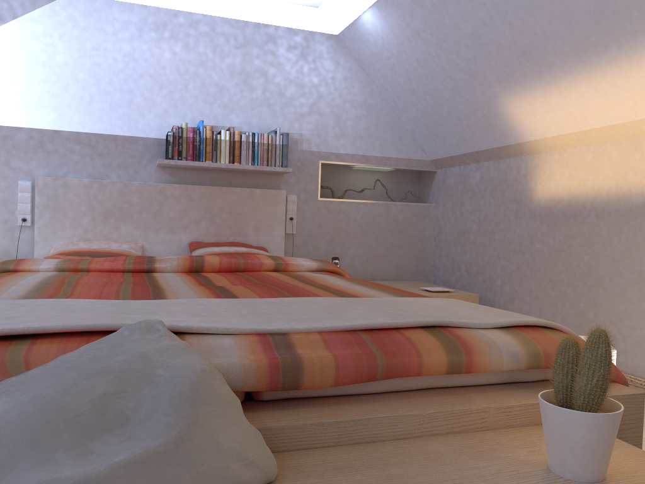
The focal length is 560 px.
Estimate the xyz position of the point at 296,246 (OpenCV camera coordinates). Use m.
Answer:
(-0.20, 0.03, 4.23)

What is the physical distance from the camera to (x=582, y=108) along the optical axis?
2.93 meters

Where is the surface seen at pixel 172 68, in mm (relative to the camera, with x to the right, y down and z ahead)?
(-1045, -1207, 3884)

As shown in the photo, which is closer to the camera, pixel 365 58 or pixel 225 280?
pixel 225 280

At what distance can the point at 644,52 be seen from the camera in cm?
244

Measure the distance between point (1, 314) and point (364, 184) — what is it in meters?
3.67

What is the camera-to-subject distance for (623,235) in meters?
2.87

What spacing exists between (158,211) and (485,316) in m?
2.76

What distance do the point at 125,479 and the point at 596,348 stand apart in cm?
79

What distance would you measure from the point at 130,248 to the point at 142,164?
60cm

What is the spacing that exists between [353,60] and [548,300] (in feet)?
7.55

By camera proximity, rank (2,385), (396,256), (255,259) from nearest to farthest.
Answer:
(2,385)
(255,259)
(396,256)

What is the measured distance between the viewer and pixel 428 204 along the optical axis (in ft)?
15.1

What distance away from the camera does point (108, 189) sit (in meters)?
3.68

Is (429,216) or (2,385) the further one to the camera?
(429,216)

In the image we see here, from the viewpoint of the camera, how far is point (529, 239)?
3.53m

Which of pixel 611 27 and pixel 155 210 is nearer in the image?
pixel 611 27

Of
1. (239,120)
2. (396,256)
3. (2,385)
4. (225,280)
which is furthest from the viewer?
(396,256)

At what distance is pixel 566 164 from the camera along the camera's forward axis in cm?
325

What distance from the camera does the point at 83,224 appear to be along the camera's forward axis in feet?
11.9

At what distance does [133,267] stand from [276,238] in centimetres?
144

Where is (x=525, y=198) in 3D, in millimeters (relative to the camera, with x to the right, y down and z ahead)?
(1300, -276, 3575)

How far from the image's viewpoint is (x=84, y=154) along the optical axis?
12.2 feet
